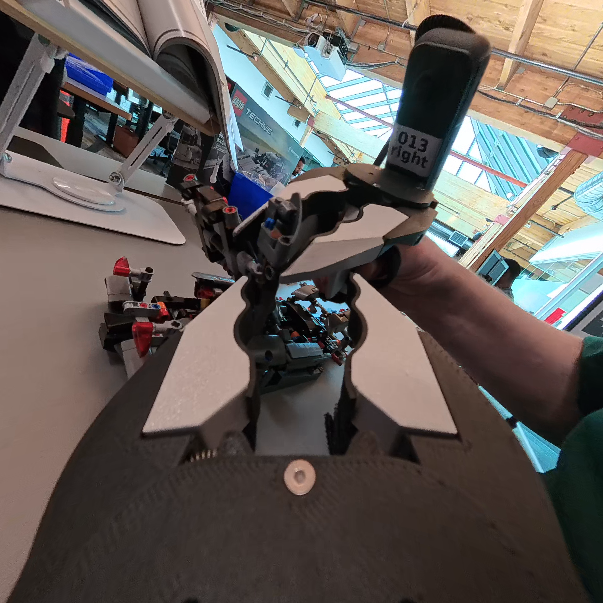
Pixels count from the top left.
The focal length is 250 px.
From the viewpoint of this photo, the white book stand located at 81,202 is 30 centimetres away.
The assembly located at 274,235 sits 12 centimetres from the camera.
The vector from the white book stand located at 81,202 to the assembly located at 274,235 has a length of 32 centimetres.
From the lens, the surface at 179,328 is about 15 centimetres away.
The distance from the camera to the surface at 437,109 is 17 centimetres.
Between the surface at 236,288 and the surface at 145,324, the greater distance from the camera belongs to the surface at 145,324.
